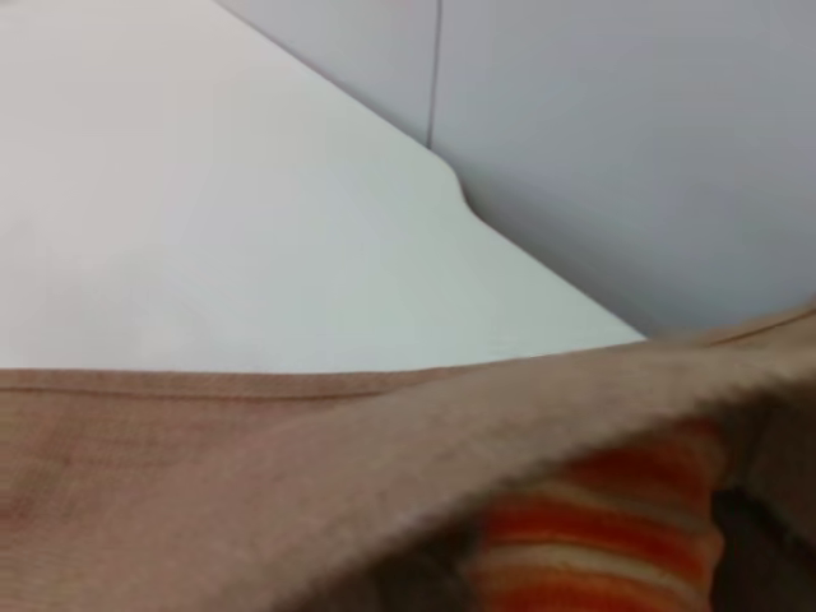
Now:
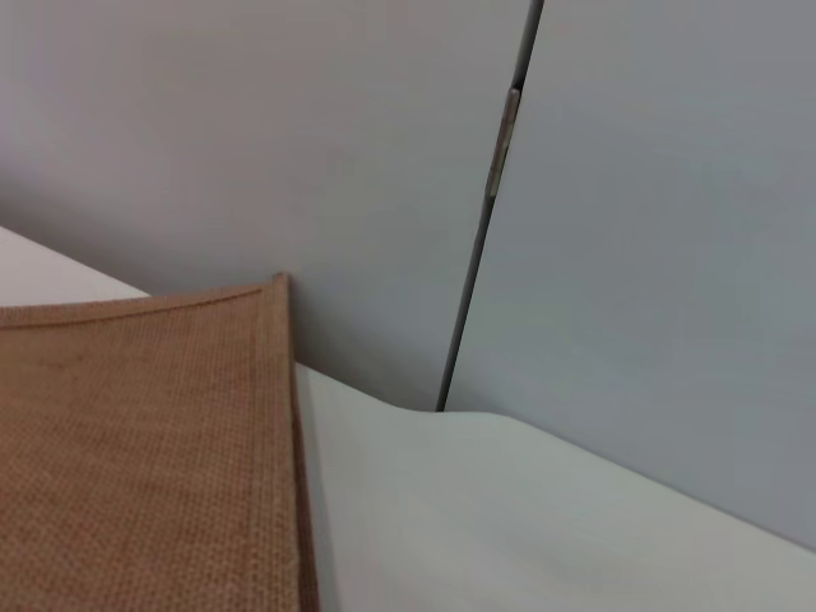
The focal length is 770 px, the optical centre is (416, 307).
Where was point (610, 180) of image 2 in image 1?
out of view
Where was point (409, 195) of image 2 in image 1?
out of view
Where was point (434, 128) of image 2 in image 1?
out of view
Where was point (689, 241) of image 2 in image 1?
out of view
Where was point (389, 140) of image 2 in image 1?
out of view
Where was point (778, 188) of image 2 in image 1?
out of view
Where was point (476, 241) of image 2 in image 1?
out of view
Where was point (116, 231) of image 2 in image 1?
[672, 301]
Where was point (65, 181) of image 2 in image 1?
[634, 240]
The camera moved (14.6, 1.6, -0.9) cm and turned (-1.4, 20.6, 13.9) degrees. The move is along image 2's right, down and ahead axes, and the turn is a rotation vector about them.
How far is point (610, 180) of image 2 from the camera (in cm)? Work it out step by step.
In image 1: out of view, so can't triangulate
Depth by eye ≈ 27.7 cm
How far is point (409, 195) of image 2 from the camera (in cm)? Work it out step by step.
In image 1: out of view, so can't triangulate
Depth by eye ≈ 31.9 cm
